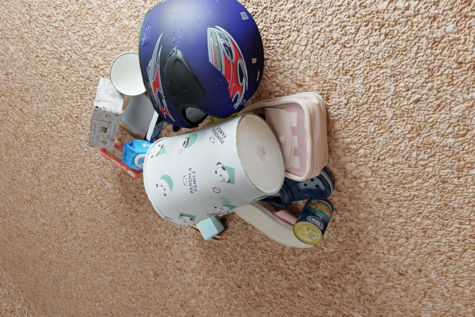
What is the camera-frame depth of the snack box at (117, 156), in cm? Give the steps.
Opposite edges: (100, 148), (140, 175)
Physical size parallel to the image plane ≈ 15.5 cm
Size in the image = √((140 - 100)² + (175 - 148)²) = 48 px
Focal length ≈ 410 px
Distance = focal length × physical size / size in the image = 410 × 15.5 / 48 = 132.4 cm
